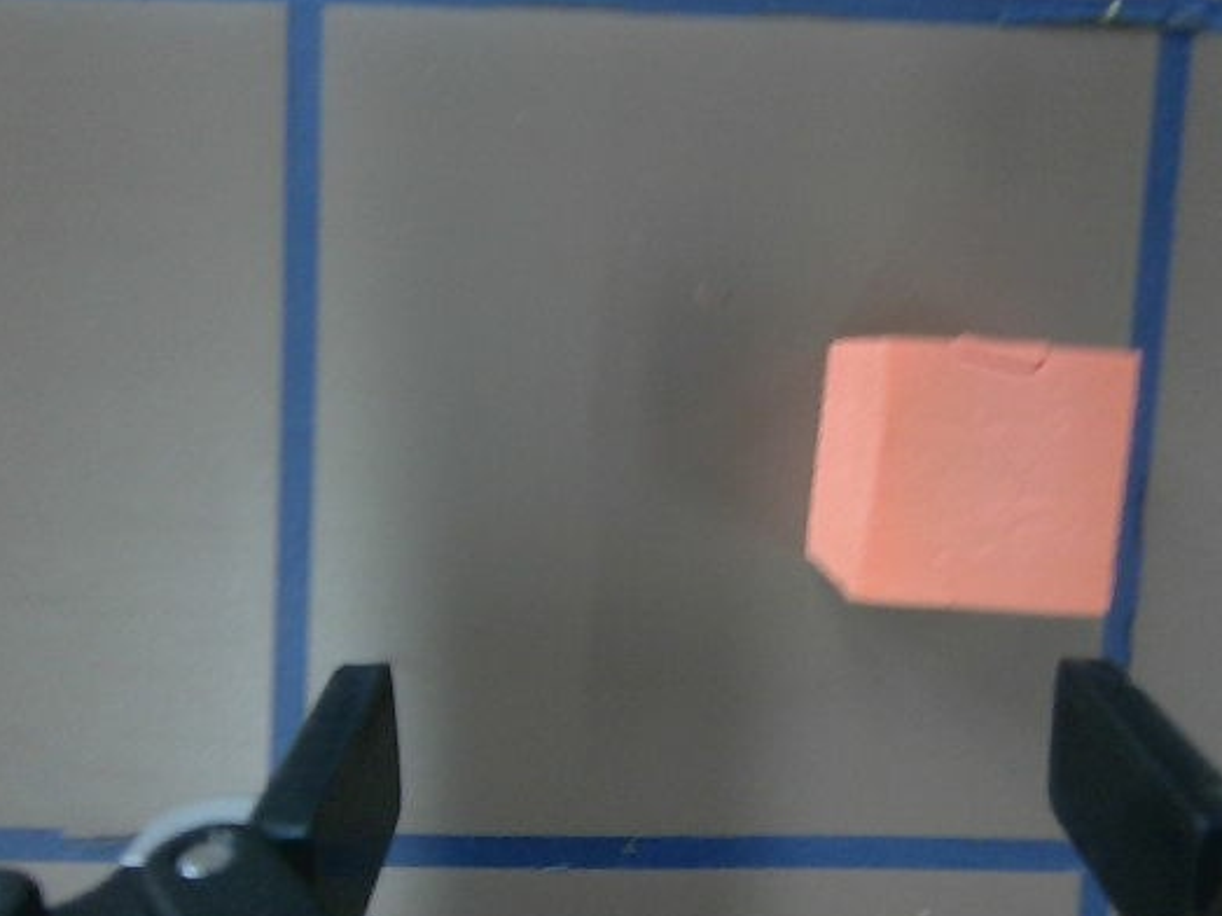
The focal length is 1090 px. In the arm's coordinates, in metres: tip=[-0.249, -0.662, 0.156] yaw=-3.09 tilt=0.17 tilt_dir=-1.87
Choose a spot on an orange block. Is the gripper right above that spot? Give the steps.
Orange block: pixel (968, 452)
Going straight down, the gripper lands at: (665, 535)
Error right in the picture ≈ 0.066 m
Error up in the picture ≈ 0.027 m
Picture right, in the arm's axes = (cos(yaw), sin(yaw)) = (cos(-3.09), sin(-3.09)) = (-0.999, -0.052)
Picture up, in the arm's axes = (-sin(yaw), cos(yaw)) = (0.052, -0.999)
Move = error right · picture right + error up · picture up = 0.066 · (-0.999, -0.052) + 0.027 · (0.052, -0.999) = (-0.065, -0.030) m
New position = tip + move = (-0.249, -0.662) + (-0.065, -0.030) = (-0.314, -0.692) m
Length of the move = √((-0.065)² + (-0.030)²) = 0.072 m
Lined up (within 0.02 m)? 0.072 ≥ 0.02, so no
